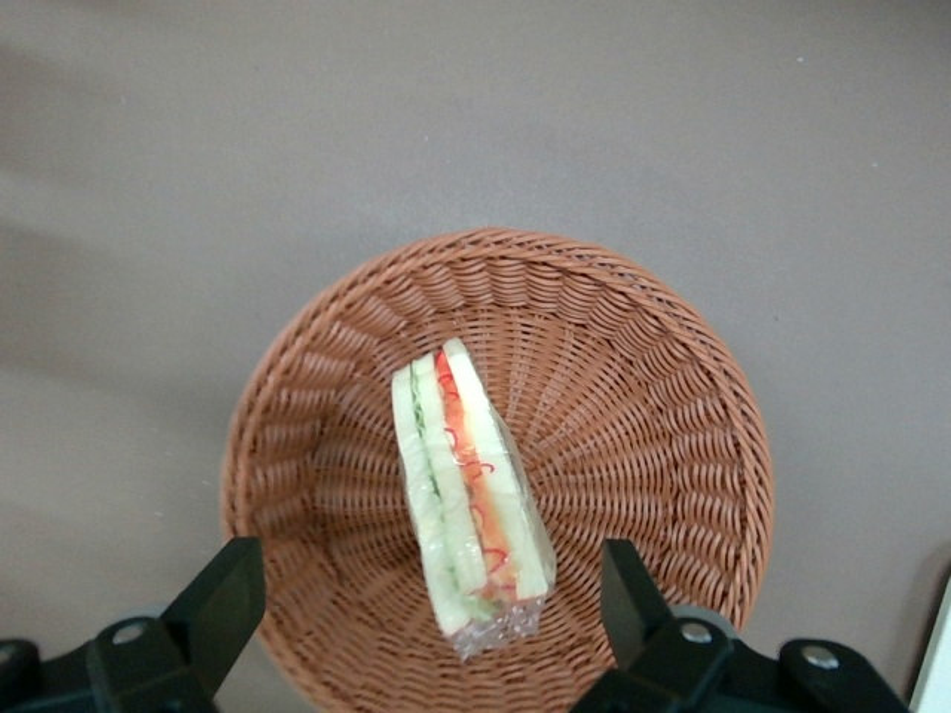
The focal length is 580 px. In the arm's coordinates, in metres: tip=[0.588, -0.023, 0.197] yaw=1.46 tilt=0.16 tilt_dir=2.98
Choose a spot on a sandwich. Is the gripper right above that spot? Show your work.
Sandwich: at (464, 498)
Where the gripper would land: (450, 475)
Offset right in the image ~ 0.006 m
Offset up in the image ~ -0.008 m
Image right, in the arm's axes = (cos(yaw), sin(yaw)) = (cos(1.46), sin(1.46)) = (0.111, 0.994)
Image up, in the arm's axes = (-sin(yaw), cos(yaw)) = (-0.994, 0.111)
Move = offset right * image right + offset up * image up = 0.006 * (0.111, 0.994) + (-0.008) * (-0.994, 0.111) = (0.009, 0.005) m
Goal = tip + move = (0.588, -0.023) + (0.009, 0.005) = (0.597, -0.018) m
Distance to move = sqrt(0.009**2 + 0.005**2) = 0.010 m
Lined up (within 0.02 m)? 0.010 < 0.02, so yes
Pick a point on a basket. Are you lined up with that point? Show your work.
Basket: at (639, 401)
Where the gripper would land: (450, 475)
Offset right in the image ~ 0.110 m
Offset up in the image ~ 0.027 m
Image right, in the arm's axes = (cos(yaw), sin(yaw)) = (cos(1.46), sin(1.46)) = (0.111, 0.994)
Image up, in the arm's axes = (-sin(yaw), cos(yaw)) = (-0.994, 0.111)
Move = offset right * image right + offset up * image up = 0.110 * (0.111, 0.994) + 0.027 * (-0.994, 0.111) = (-0.015, 0.112) m
Goal = tip + move = (0.588, -0.023) + (-0.015, 0.112) = (0.573, 0.089) m
Distance to move = sqrt((-0.015)**2 + 0.112**2) = 0.113 m
Lined up (within 0.02 m)? 0.113 >= 0.02, so no
